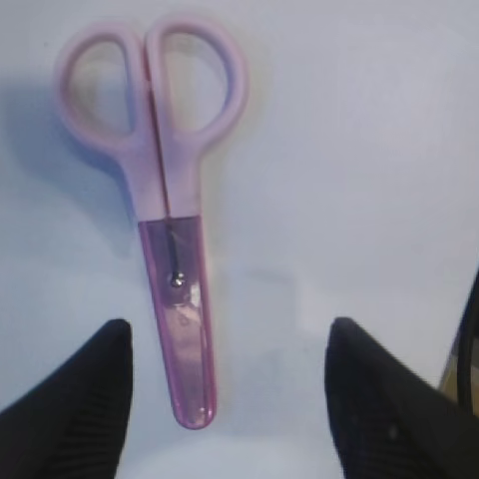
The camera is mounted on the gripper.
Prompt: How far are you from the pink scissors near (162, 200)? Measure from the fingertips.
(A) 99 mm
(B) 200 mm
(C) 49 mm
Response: C

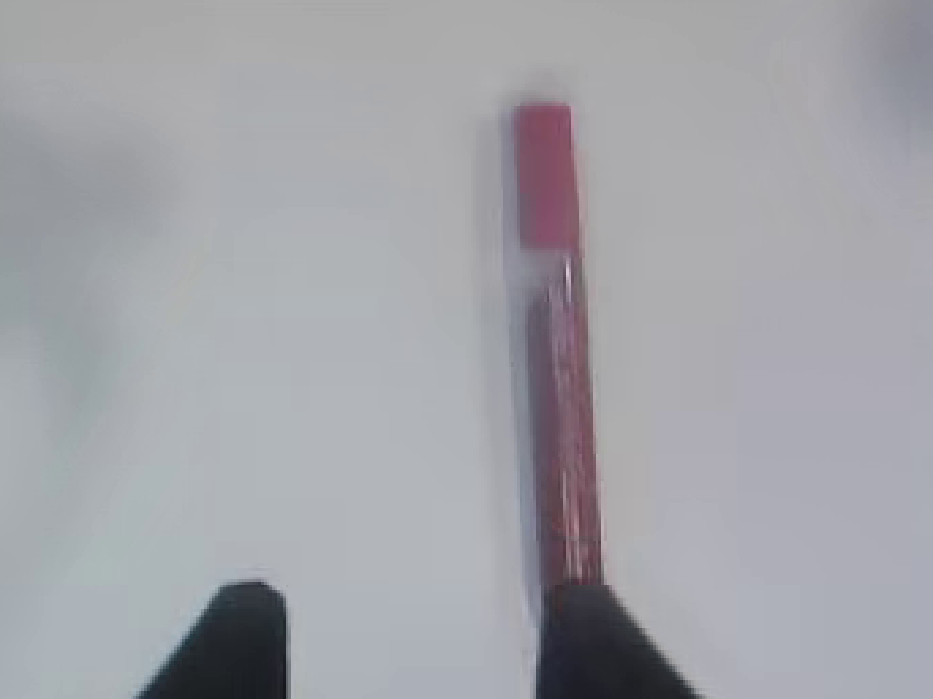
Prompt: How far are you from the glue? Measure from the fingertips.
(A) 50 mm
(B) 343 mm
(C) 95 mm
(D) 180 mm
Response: D

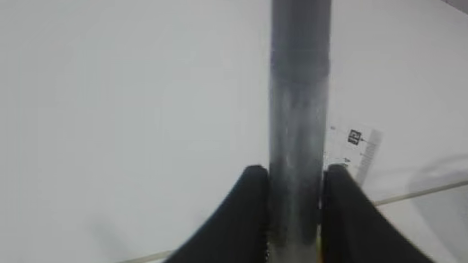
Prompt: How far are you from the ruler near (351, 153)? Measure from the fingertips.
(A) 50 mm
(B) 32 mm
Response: A

